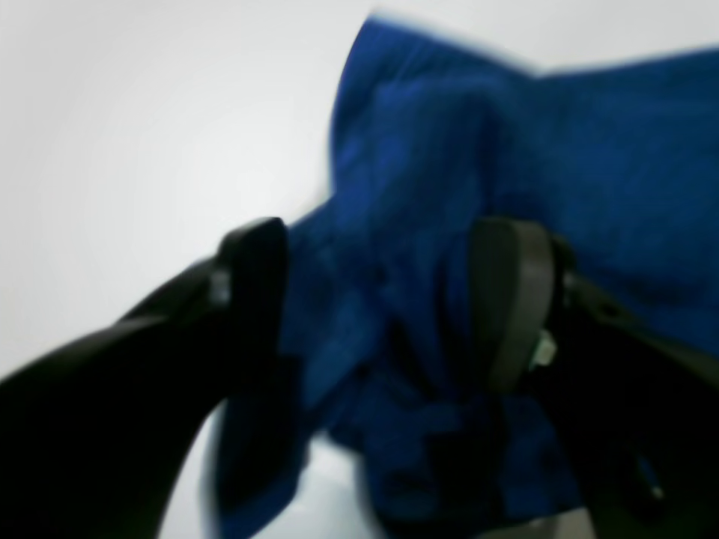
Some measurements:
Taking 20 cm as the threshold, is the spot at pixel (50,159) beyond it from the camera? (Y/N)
N
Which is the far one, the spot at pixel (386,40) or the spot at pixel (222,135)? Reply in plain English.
The spot at pixel (222,135) is farther.
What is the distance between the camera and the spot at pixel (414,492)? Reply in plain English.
Close to 12.5 cm.
